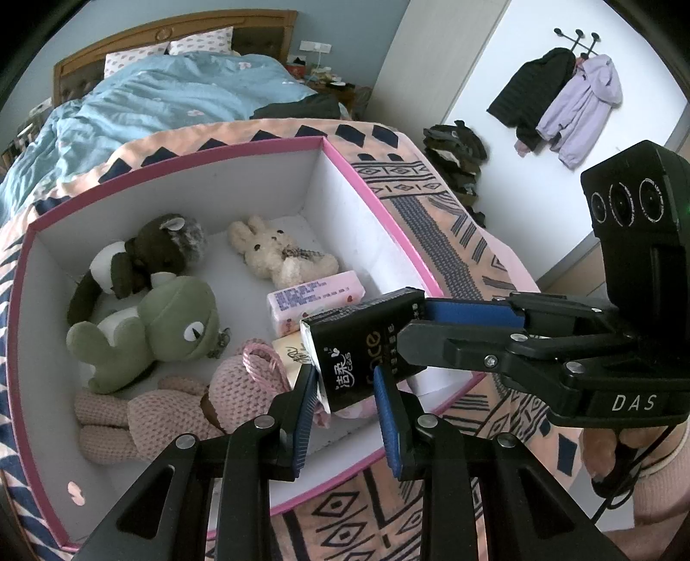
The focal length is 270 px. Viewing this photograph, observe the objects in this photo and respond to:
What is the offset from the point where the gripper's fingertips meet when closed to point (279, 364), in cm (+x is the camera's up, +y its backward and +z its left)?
(-0.3, -2.9, 4.2)

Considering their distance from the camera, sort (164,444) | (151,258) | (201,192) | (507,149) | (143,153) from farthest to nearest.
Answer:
(507,149), (143,153), (201,192), (151,258), (164,444)

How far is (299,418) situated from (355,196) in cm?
17.7

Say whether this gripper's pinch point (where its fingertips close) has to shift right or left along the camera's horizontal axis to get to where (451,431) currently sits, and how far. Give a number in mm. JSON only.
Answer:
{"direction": "right", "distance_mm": 33}

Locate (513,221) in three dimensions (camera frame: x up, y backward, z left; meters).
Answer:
(0.473, -1.256, -0.958)

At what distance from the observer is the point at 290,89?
79.7 centimetres

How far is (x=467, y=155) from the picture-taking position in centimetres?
119.1

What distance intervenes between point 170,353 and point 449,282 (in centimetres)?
30.8

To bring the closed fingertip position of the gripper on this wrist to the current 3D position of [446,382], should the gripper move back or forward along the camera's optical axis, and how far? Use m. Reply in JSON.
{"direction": "forward", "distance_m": 0.043}

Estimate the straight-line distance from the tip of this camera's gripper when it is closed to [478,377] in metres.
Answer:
0.083

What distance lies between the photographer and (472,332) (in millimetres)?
91

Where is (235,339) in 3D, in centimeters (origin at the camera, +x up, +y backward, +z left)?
(-3.1, -21.1, 9.5)

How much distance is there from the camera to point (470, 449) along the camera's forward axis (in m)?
0.066

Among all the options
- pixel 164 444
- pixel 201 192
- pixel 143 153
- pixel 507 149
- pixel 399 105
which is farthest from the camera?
pixel 399 105

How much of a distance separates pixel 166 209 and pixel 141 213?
25 millimetres

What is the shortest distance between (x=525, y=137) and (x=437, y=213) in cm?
119.0

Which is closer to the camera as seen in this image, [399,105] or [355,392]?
[355,392]

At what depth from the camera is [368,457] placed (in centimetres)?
11.3

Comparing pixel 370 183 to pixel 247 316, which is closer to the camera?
pixel 247 316

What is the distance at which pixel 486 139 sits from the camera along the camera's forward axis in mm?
1200

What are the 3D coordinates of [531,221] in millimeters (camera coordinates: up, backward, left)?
(457, -1155, -1020)

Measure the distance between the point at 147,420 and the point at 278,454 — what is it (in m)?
0.117

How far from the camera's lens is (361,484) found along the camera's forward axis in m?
0.187

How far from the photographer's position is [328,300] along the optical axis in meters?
0.195

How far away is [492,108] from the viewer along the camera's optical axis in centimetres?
104.5

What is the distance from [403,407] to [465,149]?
1.534 m

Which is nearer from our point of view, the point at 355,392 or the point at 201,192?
the point at 355,392
